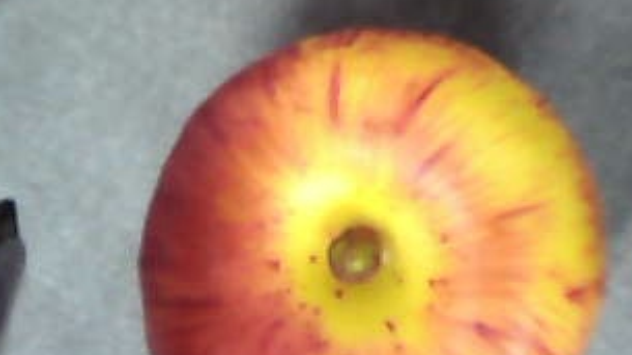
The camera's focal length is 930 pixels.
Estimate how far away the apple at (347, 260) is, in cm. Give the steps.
Actual span ≈ 6.6 cm
Edges: (141, 260), (604, 260)
Span in the image = 604 - 141 = 463 px
Distance = focal length · actual span / span in the image = 930 · 6.6 / 463 = 13.3 cm
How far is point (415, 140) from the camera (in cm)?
12.8
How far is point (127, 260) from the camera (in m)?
0.20
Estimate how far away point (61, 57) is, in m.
0.20
